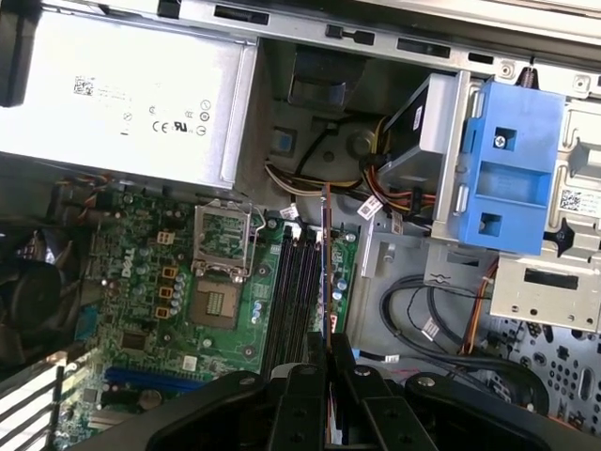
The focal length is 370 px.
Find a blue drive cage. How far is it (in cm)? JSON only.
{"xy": [510, 143], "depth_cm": 18.7}
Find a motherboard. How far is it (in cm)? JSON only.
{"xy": [189, 279], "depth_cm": 33.5}
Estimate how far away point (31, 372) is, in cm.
29.5
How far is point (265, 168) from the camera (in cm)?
32.4
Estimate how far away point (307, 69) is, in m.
0.194
